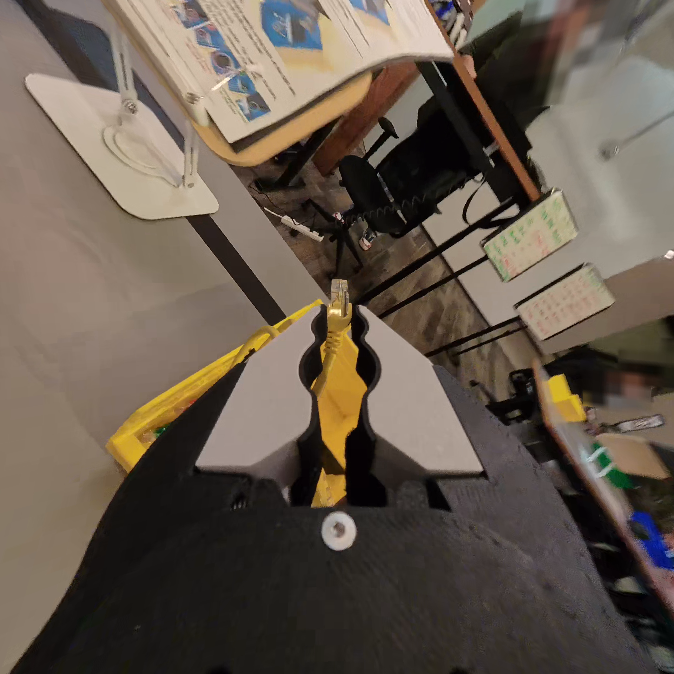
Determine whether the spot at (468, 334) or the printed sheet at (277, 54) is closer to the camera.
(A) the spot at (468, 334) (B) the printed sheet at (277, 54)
B

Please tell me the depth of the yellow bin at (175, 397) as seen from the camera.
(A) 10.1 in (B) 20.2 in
A

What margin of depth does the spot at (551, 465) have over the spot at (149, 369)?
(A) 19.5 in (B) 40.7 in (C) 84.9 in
C

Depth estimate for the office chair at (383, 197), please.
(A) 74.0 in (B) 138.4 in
A

